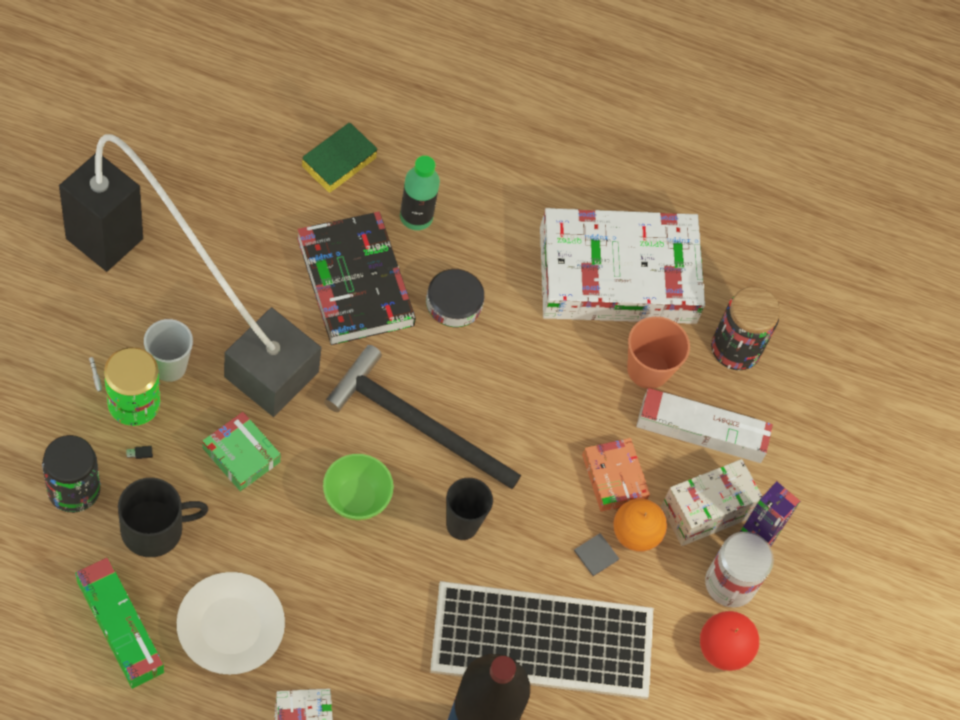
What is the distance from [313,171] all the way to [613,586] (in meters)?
0.783

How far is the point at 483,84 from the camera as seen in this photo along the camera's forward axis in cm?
325.6

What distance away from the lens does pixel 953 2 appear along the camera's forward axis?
343.7 cm

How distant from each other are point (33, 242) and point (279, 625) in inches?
27.59

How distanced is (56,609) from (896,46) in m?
1.632

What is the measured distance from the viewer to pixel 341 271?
3046 millimetres

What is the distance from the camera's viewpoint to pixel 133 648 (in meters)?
2.739

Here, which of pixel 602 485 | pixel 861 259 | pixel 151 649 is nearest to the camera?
pixel 151 649

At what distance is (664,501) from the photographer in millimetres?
2941

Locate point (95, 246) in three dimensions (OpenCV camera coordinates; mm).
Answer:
(-557, -164, 2983)

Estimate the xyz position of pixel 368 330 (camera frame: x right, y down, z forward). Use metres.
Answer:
(-0.163, -0.043, 3.018)

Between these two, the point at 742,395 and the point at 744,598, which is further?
the point at 742,395

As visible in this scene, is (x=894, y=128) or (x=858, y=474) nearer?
(x=858, y=474)

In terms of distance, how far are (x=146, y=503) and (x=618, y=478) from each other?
2.192 feet

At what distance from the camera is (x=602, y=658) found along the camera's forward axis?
2.835 metres

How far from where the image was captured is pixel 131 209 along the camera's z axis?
2953mm

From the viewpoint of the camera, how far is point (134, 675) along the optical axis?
2.722m

